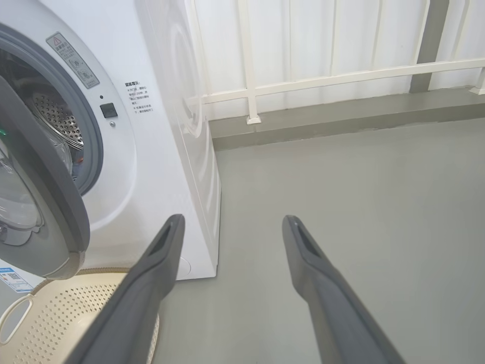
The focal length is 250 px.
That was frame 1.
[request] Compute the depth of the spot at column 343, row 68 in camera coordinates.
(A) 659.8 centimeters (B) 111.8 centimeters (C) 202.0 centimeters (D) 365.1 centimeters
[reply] B
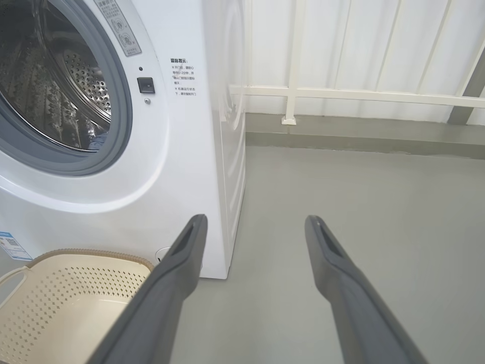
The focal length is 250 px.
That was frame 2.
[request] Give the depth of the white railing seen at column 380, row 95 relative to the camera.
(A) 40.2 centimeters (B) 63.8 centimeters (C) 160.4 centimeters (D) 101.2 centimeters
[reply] D
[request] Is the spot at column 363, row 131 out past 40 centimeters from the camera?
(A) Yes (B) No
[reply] A
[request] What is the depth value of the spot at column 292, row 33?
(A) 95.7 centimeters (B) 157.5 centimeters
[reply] A
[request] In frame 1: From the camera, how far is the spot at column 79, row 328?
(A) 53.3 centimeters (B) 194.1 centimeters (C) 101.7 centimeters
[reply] A
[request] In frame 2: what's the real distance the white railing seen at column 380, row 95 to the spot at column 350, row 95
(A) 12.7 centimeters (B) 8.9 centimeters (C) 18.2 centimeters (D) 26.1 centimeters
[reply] A
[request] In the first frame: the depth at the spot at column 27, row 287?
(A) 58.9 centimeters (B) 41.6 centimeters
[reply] A
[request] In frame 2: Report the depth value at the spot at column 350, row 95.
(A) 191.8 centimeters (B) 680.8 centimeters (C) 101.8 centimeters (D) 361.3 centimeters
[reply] C
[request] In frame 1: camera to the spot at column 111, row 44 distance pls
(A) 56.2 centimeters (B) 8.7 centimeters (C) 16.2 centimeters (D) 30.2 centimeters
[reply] D
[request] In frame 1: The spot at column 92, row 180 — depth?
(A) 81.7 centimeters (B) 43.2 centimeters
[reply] B
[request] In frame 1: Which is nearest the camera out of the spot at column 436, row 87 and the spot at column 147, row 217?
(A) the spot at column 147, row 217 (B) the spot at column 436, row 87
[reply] A
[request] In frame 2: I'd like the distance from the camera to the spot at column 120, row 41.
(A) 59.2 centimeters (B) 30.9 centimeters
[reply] B
